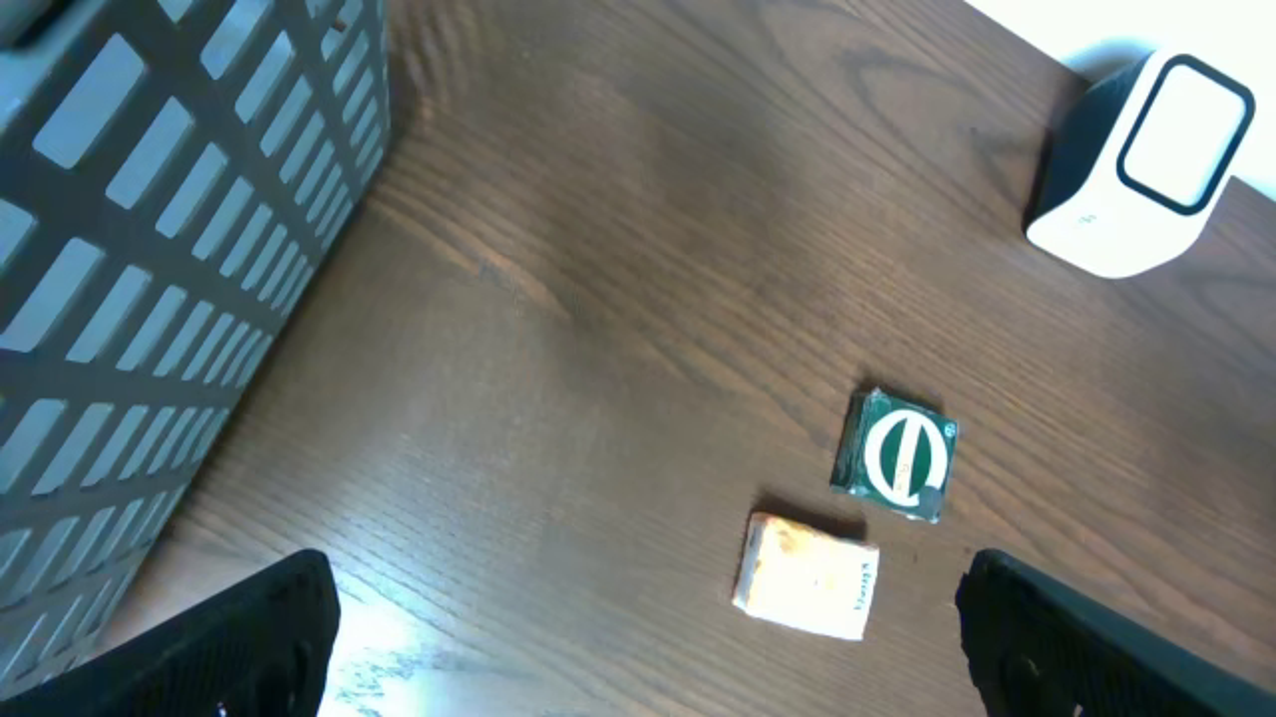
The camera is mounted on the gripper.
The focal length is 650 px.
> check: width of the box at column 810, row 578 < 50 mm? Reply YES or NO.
NO
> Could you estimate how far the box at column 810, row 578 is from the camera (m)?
0.350 m
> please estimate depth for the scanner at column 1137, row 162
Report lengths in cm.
39.7 cm
